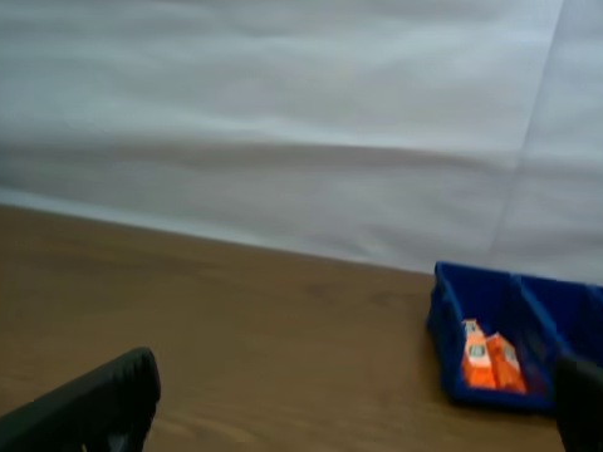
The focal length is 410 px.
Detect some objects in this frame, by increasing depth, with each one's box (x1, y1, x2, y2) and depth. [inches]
1. orange snack packet: [486, 333, 526, 393]; 16.0 in
2. orange snack packet: [462, 320, 496, 389]; 16.0 in
3. blue plastic bin: [427, 262, 555, 412]; 19.8 in

